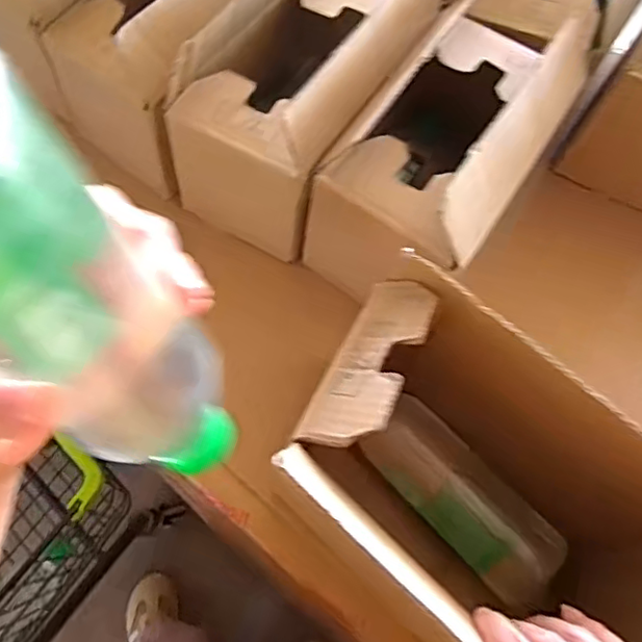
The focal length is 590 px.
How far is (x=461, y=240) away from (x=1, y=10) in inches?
17.12

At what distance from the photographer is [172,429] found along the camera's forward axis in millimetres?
256

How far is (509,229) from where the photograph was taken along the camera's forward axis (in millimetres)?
684

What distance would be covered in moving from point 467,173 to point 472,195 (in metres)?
0.020

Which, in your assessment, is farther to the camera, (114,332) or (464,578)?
(464,578)

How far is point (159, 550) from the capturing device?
1158mm

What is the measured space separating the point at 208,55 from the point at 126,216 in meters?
0.309

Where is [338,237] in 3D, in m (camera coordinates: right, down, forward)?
(0.014, -0.084, 0.574)

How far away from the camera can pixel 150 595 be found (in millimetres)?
1155

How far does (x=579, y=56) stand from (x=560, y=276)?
248mm

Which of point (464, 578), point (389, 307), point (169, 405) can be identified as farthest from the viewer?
point (464, 578)

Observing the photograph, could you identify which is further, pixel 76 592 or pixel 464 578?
pixel 76 592

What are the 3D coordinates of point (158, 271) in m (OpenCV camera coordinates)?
(-0.064, -0.020, 0.226)

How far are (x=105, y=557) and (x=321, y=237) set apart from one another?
734 millimetres

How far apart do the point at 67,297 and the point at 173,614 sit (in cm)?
110.3

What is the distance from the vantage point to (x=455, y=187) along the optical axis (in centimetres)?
41.2

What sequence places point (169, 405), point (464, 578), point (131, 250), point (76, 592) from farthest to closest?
1. point (76, 592)
2. point (464, 578)
3. point (169, 405)
4. point (131, 250)

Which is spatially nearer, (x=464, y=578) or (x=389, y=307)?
(x=389, y=307)

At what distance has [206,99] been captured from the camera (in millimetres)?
463

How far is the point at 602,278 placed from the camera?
2.156 ft

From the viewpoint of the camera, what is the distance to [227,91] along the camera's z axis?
0.466m

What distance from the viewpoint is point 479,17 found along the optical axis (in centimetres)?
52.5

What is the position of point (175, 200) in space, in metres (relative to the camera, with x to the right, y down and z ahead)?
(-0.156, -0.130, 0.605)
